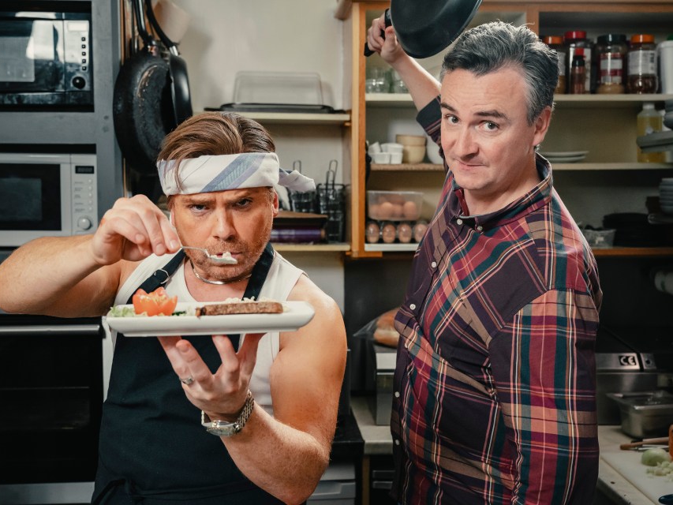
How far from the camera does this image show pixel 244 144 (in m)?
1.70

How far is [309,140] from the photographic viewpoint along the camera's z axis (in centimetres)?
352

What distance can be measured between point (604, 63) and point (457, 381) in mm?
2019

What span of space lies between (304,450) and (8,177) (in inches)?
66.1

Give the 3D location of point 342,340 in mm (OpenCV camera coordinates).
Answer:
(14, 216, 1726)

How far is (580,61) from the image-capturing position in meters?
3.14

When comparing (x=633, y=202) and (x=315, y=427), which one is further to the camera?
(x=633, y=202)

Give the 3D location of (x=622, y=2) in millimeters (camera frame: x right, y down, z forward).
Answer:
(1245, -1086, 3066)

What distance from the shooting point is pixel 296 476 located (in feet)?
4.72

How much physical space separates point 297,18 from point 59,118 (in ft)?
4.71

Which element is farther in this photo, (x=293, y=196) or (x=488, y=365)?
(x=293, y=196)

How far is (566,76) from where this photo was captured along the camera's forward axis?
3.20 meters

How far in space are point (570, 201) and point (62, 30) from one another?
2455mm

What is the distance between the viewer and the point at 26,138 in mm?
2485

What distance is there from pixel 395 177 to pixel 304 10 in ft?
3.07

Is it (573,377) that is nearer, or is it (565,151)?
(573,377)

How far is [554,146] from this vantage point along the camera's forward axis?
11.5 feet

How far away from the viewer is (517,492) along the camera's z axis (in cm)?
161

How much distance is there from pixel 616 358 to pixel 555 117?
47.2 inches

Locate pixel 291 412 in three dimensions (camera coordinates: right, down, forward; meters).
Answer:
(-0.10, 0.35, 1.56)

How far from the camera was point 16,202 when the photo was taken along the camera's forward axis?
8.27 feet
